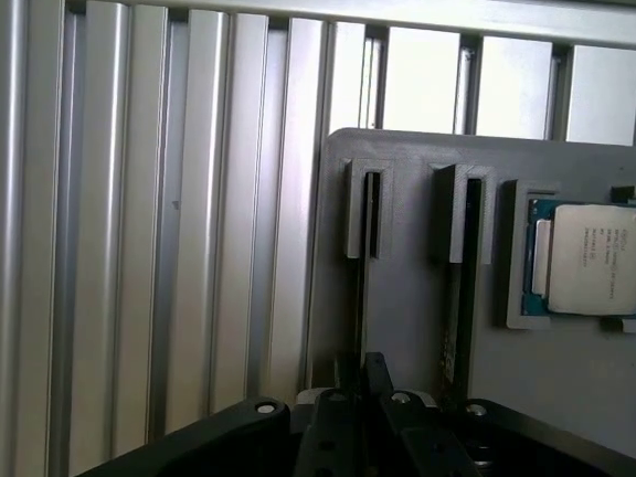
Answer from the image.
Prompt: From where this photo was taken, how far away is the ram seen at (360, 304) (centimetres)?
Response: Depth: 16.8 centimetres.

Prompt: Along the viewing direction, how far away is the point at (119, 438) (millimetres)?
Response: Estimated at 180 millimetres.

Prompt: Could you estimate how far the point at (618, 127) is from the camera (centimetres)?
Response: It's about 18.4 centimetres away.

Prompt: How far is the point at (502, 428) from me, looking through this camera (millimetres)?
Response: Around 93 millimetres.

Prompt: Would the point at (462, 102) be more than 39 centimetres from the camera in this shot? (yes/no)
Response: No

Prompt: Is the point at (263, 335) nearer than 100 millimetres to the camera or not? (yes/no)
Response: No

